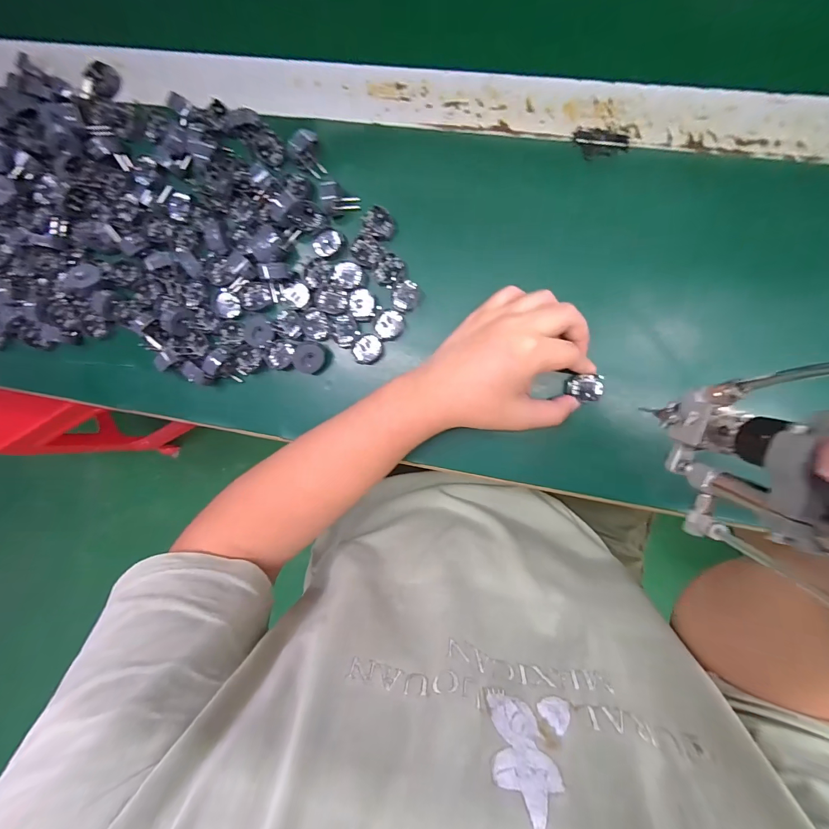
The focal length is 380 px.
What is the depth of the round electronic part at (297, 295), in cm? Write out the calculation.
Edge pixels: (281, 295), (310, 295)
Physical size ≈ 2.7 cm
Size in pixels = 310 - 281 = 29 px
Depth = focal length · physical size / size in pixels = 380 · 2.7 / 29 = 35.4 cm
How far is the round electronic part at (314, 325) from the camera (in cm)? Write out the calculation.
Edge pixels: (315, 309), (315, 341)
Physical size ≈ 2.9 cm
Size in pixels = 341 - 309 = 32 px
Depth = focal length · physical size / size in pixels = 380 · 2.9 / 32 = 34.4 cm
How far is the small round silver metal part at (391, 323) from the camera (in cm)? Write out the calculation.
Edge pixels: (374, 325), (404, 325)
Physical size ≈ 2.7 cm
Size in pixels = 404 - 374 = 30 px
Depth = focal length · physical size / size in pixels = 380 · 2.7 / 30 = 34.2 cm
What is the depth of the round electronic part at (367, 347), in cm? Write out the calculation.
Edge pixels: (351, 349), (383, 349)
Physical size ≈ 2.9 cm
Size in pixels = 383 - 351 = 32 px
Depth = focal length · physical size / size in pixels = 380 · 2.9 / 32 = 34.4 cm
